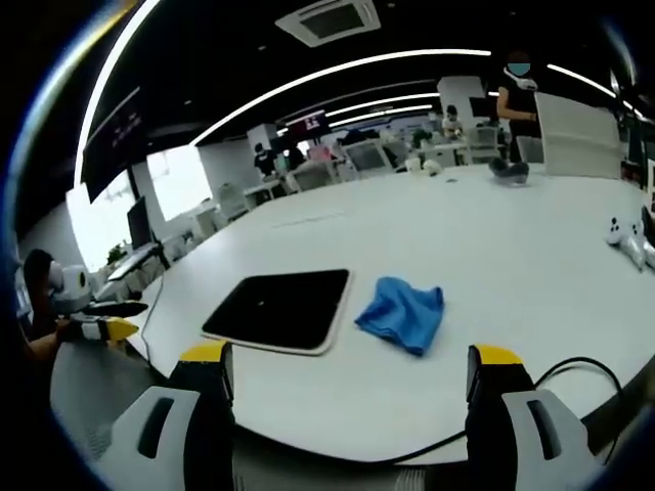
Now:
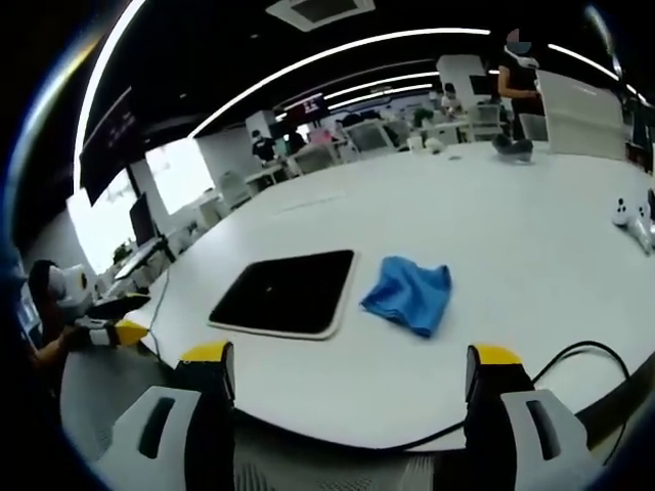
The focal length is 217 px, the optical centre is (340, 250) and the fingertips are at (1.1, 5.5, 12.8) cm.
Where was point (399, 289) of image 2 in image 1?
[393, 308]
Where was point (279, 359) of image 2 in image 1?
[273, 373]
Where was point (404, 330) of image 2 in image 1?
[398, 349]
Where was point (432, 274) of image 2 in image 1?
[426, 295]
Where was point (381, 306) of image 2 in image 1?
[375, 325]
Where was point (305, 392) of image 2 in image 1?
[299, 406]
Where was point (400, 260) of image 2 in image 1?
[395, 281]
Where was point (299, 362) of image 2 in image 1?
[293, 376]
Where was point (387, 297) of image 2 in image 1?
[381, 316]
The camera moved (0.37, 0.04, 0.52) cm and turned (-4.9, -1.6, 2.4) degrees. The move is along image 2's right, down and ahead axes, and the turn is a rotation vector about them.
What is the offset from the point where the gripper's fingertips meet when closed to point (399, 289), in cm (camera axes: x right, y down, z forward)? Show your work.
In image 1: (393, 308)
Lens distortion: small
Corrected for the turn = (393, 308) rotated by (4.9, 1.6, -2.4) degrees = (400, 287)
Shift in y = 287 - 289 = -2 px, too small to triangulate
Depth by eye: about 21.3 cm
Right of the camera: about 6.0 cm
Down from the camera: about 3.9 cm
From the fingertips = (right, down, depth) - fingertips = (6.0, 3.9, 21.3) - (1.1, 5.5, 12.8) = (4.9, -1.6, 8.5) cm
Would the fingertips close on that exact spot? no
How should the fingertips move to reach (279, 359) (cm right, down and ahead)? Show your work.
In image 1: (273, 373)
Lens distortion: too large to triangulate
Depth by eye: about 19.8 cm
Right of the camera: about -6.3 cm
Down from the camera: about 11.3 cm
From the fingertips = (right, down, depth) - fingertips = (-6.3, 11.3, 19.8) - (1.1, 5.5, 12.8) = (-7.4, 5.8, 7.0) cm
Would the fingertips close on that exact spot? no
